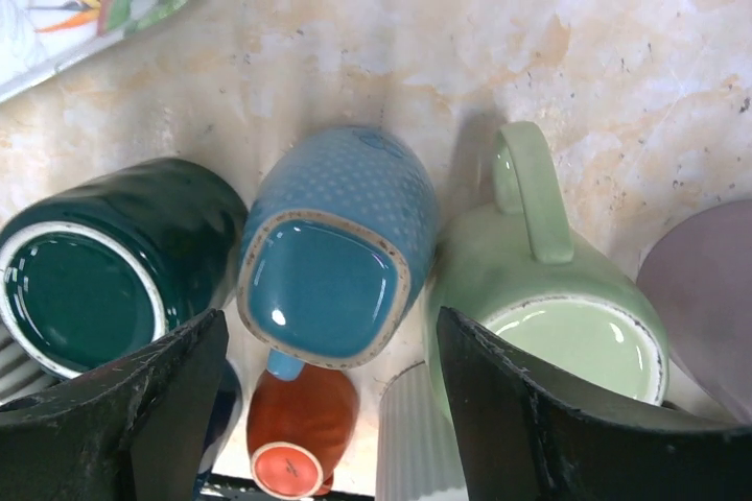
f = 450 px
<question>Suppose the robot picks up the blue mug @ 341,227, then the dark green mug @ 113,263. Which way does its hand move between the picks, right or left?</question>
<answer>left</answer>
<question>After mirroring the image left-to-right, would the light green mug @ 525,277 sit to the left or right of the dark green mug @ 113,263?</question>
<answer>left</answer>
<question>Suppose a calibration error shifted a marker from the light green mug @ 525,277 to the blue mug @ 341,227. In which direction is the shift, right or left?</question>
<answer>left</answer>
